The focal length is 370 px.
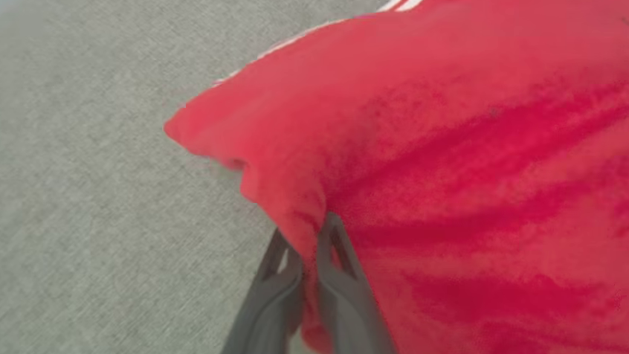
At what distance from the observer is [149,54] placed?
0.204 metres

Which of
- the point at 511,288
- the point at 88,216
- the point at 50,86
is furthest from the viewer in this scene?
the point at 50,86

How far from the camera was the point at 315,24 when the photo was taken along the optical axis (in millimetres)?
196

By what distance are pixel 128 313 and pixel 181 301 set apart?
0.023 metres

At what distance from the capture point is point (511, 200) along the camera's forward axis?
0.467ft

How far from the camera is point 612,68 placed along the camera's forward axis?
0.465ft

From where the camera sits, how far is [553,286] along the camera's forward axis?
13.3 centimetres

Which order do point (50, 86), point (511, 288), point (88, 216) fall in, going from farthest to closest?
point (50, 86)
point (88, 216)
point (511, 288)

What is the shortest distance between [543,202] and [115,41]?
0.235 meters

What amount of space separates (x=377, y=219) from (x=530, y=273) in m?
0.063

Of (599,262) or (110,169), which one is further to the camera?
(110,169)

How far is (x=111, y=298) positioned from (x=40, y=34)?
179 millimetres

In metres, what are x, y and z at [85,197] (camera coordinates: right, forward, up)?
(-0.110, 0.175, -0.010)

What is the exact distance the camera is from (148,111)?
0.189m

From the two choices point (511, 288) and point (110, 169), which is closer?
point (511, 288)

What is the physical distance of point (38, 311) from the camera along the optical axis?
0.158m

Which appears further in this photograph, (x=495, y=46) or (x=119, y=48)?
(x=119, y=48)

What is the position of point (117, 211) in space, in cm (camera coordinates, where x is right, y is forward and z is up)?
(-9.2, 17.0, -1.6)

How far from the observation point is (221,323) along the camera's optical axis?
14.6cm

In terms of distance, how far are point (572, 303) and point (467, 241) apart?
4.6cm

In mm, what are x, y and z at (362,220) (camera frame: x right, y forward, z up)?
(18, 137, -17)

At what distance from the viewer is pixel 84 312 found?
155mm

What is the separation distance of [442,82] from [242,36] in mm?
113
